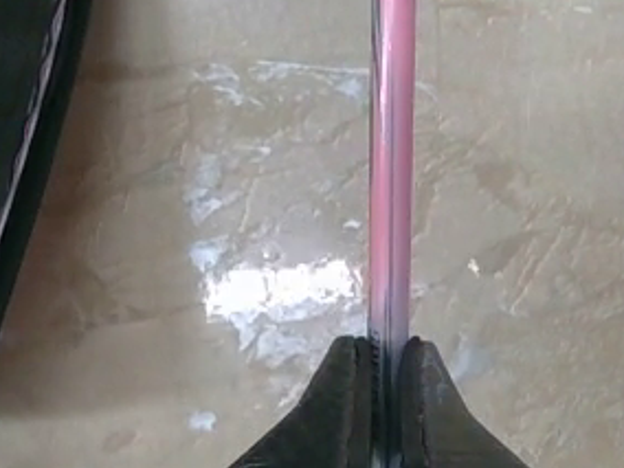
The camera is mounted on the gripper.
(1) Which would the camera see as farther away: the spot at (526, 187) or the spot at (203, 416)?
Solution: the spot at (203, 416)
(2) If I drew a straight line from the spot at (482, 247) to the spot at (526, 187), how long would it be?
Solution: 0.8in
(3) Which of the spot at (587, 249) and the spot at (392, 304) is at the greater distance from the camera?
Solution: the spot at (587, 249)
(4) What's the extra depth of the spot at (5, 363) beyond the spot at (572, 7)?
Solution: 2.9in
(5) Quick check: how far is the spot at (203, 416) from the spot at (572, 7)?
Solution: 6.4in
